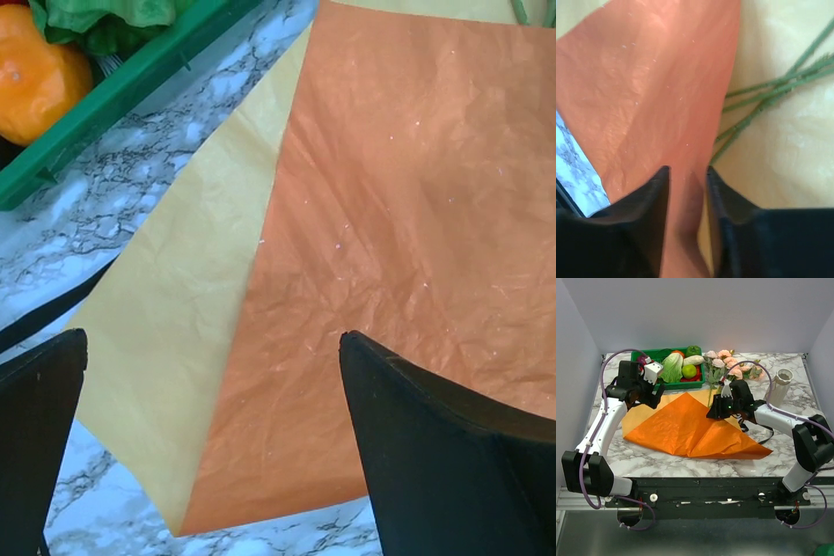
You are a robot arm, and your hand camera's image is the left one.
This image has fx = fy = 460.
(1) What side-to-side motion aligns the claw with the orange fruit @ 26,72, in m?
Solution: Left by 0.119 m.
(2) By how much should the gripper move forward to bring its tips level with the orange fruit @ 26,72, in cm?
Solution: 19.5 cm.
